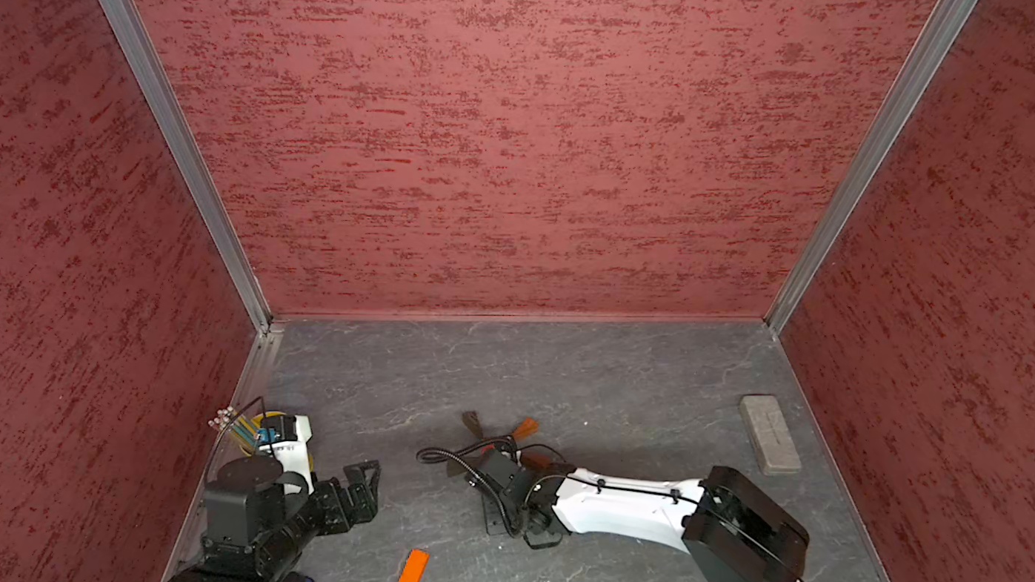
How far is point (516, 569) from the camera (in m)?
0.876
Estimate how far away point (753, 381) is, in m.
1.132
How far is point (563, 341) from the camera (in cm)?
120.0
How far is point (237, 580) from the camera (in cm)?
47.0
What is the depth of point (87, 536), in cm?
74.0
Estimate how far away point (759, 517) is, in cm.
50.8
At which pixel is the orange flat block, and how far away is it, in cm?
(415, 566), 87.2 cm
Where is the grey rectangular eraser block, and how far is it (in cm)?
(762, 413), 103.7 cm
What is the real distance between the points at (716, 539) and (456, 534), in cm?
52.3
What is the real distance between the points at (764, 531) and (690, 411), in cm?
58.9
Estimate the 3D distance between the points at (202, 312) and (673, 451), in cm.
93.8
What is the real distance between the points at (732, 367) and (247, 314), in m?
1.080
